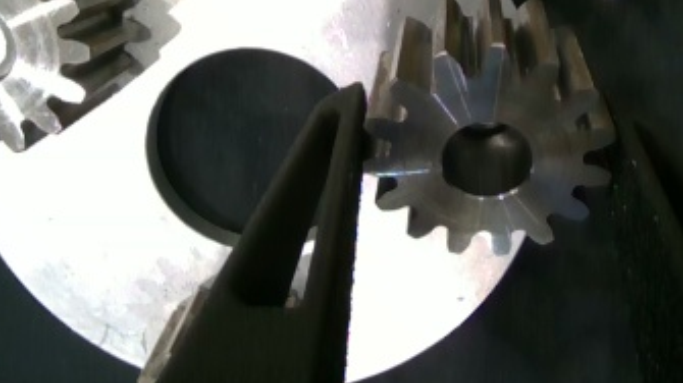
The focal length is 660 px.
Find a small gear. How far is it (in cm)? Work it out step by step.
Position in the image: (484, 149)
Endpoints: (368, 122), (610, 122)
Size in the image = 610 − 368 = 242 px
Actual size ≈ 4.0 cm
Distance from the camera = focal length × actual size / size in the image = 660 × 4.0 / 242 = 10.9 cm
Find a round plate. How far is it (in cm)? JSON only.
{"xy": [96, 276], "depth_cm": 16.6}
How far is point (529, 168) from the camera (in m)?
0.112
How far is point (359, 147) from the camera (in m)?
0.107
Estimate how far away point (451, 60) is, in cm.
10.4
